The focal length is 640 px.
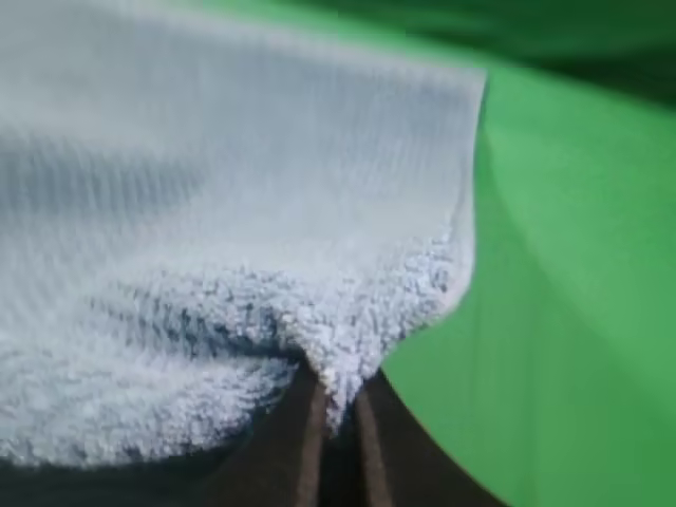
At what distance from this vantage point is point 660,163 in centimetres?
46.3

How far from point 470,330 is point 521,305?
3.9 cm

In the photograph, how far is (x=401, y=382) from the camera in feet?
1.31

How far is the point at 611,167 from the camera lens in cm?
45.8

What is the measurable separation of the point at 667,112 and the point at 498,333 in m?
0.22

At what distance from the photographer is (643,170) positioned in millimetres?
460

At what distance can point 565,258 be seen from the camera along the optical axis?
0.43m

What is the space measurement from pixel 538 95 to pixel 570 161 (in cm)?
5.6

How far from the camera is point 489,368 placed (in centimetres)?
40.7

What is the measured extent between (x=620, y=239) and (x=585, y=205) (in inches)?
1.27

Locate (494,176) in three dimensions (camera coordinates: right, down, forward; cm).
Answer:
(11.7, -6.6, 44.8)

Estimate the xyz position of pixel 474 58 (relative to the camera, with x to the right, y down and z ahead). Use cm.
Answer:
(11.0, -15.9, 48.0)

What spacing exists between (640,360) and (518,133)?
175 mm

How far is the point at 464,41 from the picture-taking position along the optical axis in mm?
481

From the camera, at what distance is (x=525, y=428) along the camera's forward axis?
397mm

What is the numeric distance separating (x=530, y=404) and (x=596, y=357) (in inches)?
2.16

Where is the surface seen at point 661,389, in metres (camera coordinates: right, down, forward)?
(0.213, 0.075, 0.412)

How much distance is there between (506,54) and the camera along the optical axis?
48.0 centimetres
